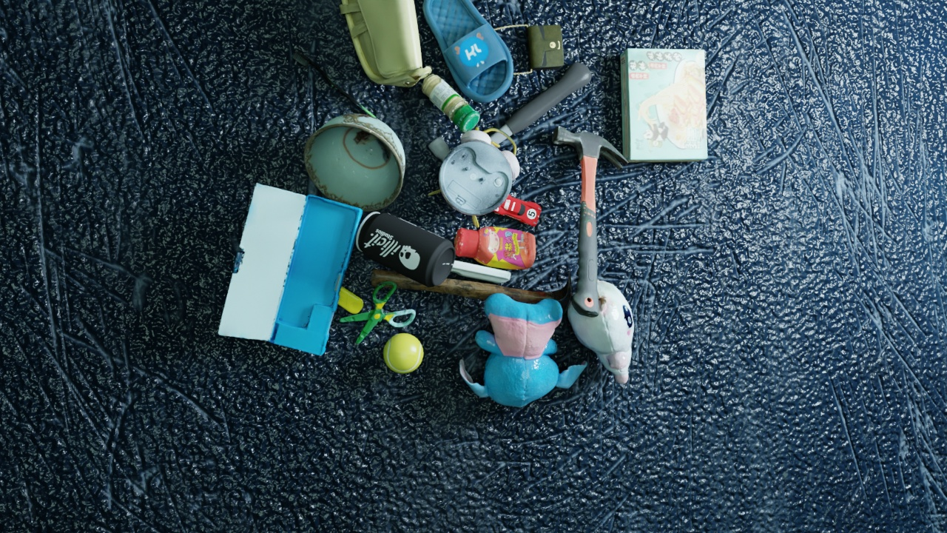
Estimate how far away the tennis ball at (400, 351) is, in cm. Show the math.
Opposite edges: (403, 332), (403, 374)
Physical size ~ 6.7 cm
Apparent size = 374 - 332 = 42 px
Focal length ~ 680 px
Distance from the camera = focal length * physical size / apparent size = 680 * 6.7 / 42 = 108.5 cm
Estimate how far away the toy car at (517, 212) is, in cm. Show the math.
Opposite edges: (497, 208), (538, 222)
Physical size ~ 7.4 cm
Apparent size = sqrt((538 - 497)**2 + (222 - 208)**2) = 43 px
Distance from the camera = focal length * physical size / apparent size = 680 * 7.4 / 43 = 117.0 cm
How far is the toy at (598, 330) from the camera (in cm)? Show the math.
Opposite edges: (567, 309), (628, 376)
Physical size ~ 15.2 cm
Apparent size = sqrt((628 - 567)**2 + (376 - 309)**2) = 91 px
Distance from the camera = focal length * physical size / apparent size = 680 * 15.2 / 91 = 113.6 cm
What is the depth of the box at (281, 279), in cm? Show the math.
Opposite edges: (309, 194), (271, 343)
Physical size ~ 24.1 cm
Apparent size = sqrt((309 - 271)**2 + (343 - 194)**2) = 154 px
Distance from the camera = focal length * physical size / apparent size = 680 * 24.1 / 154 = 106.4 cm
